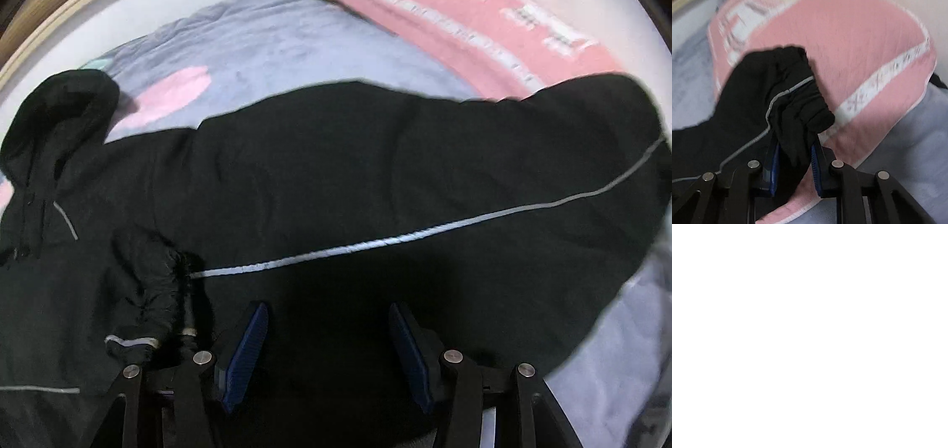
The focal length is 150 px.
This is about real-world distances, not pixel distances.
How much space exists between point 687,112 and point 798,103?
36.4 cm

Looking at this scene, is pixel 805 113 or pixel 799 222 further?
pixel 799 222

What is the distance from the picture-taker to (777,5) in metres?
0.214

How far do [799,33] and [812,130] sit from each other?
0.133 m

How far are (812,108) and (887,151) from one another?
0.122 metres

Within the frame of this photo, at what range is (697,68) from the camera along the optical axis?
0.406m

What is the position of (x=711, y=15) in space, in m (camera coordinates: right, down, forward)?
(-0.513, -0.504, 0.548)

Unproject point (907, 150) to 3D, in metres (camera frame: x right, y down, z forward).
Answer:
(0.125, 0.052, 0.159)

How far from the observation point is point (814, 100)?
4.67 inches

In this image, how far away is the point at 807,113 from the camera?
0.375ft

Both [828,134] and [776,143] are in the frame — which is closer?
[776,143]

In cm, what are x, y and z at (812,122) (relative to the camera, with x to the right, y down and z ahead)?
(0.2, 0.8, 11.2)

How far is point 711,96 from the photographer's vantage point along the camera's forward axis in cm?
31.0

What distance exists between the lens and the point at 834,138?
0.475ft

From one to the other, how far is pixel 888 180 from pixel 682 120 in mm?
434

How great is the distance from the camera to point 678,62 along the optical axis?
1.538ft

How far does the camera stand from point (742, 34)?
8.45 inches

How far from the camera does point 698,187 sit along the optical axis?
50 millimetres

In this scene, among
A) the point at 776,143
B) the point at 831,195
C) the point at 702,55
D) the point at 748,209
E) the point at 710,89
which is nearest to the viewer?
the point at 748,209

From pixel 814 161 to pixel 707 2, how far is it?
876 millimetres

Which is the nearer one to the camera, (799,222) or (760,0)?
(799,222)

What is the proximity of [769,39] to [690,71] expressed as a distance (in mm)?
439

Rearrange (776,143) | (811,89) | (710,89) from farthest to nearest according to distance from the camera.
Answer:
(710,89), (811,89), (776,143)
